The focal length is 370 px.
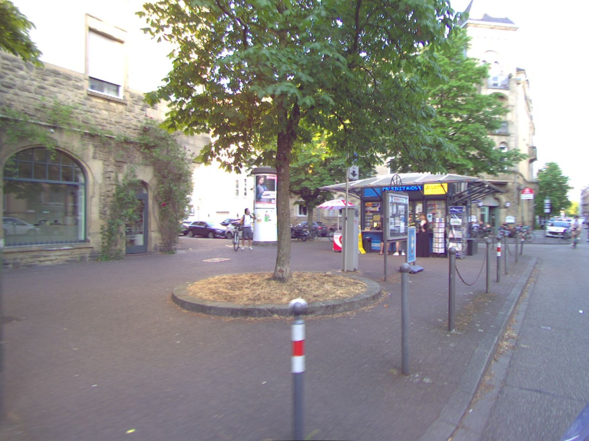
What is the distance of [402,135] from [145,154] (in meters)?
10.2

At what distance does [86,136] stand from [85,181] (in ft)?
4.60

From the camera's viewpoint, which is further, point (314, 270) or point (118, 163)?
point (118, 163)

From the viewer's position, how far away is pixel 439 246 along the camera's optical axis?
504 inches

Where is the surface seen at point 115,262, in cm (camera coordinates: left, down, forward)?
(547, 123, 1151)

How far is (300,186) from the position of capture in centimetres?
2466

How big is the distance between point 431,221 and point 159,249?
10.4 meters

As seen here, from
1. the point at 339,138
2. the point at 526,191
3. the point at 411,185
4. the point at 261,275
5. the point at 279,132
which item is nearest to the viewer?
the point at 279,132

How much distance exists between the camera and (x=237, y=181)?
46177mm

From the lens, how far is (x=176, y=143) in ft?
47.4

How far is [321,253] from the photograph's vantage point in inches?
566

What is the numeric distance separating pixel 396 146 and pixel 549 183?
66.2 meters

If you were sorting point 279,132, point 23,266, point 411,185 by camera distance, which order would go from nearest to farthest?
point 279,132, point 23,266, point 411,185

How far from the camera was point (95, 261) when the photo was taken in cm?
1187

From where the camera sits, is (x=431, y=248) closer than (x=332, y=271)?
No

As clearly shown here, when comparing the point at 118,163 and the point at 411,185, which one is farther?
the point at 411,185

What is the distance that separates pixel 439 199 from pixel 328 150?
570 cm

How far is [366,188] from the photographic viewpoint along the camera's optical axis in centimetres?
1519

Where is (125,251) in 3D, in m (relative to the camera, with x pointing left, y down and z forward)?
(5.96, 1.05, 13.27)

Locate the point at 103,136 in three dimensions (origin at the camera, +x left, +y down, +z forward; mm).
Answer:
(6121, -2595, 12010)

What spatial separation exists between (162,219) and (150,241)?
0.94 meters

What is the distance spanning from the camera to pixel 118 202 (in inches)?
498

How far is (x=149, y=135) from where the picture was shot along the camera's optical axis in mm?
13324
